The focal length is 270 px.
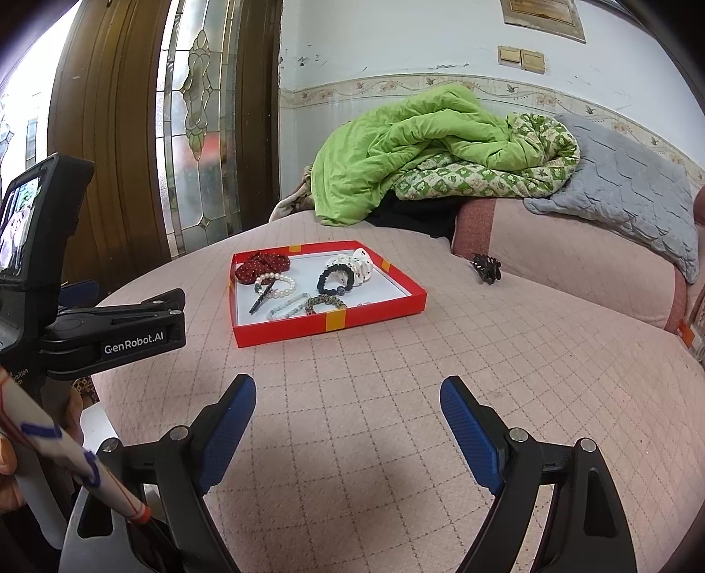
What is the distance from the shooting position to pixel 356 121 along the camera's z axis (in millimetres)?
775

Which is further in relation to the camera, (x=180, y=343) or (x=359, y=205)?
(x=359, y=205)

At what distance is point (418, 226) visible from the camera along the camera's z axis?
2.385 ft

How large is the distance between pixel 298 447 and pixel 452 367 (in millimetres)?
196

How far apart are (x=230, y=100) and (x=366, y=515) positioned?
128.5 centimetres

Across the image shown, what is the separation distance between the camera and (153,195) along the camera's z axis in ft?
2.32

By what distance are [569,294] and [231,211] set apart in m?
1.25

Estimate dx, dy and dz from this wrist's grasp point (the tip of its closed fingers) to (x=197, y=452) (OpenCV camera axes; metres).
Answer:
(-0.045, 0.007, -0.067)

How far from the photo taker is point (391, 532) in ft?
0.45

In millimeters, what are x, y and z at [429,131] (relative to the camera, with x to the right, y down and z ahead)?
(229, -486, 622)

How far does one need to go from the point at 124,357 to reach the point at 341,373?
0.712 ft

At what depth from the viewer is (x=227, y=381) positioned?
0.837ft

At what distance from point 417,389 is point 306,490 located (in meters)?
0.15

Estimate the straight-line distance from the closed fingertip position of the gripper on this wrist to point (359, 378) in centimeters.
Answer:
15.5

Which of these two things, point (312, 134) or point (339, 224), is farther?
point (312, 134)

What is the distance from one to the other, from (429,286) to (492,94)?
777 millimetres

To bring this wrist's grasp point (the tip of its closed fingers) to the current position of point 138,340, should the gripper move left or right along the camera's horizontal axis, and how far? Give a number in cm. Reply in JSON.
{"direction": "left", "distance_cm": 10.5}

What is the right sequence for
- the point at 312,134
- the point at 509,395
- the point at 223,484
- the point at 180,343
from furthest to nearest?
1. the point at 312,134
2. the point at 509,395
3. the point at 223,484
4. the point at 180,343

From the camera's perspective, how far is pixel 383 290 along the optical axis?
0.43m

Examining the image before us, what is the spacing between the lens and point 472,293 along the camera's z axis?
1.507ft

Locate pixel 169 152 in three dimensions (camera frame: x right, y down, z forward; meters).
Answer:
(-0.640, -0.547, 0.701)

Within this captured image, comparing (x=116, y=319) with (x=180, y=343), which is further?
(x=180, y=343)

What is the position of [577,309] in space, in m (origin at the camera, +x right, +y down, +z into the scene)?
(0.487, 0.010, 0.422)

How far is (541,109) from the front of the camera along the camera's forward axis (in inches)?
21.35

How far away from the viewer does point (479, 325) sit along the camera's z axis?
372 mm

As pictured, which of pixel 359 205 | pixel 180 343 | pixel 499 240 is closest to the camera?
pixel 180 343

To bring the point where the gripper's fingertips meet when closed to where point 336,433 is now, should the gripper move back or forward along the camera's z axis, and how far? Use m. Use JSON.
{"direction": "forward", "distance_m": 0.087}
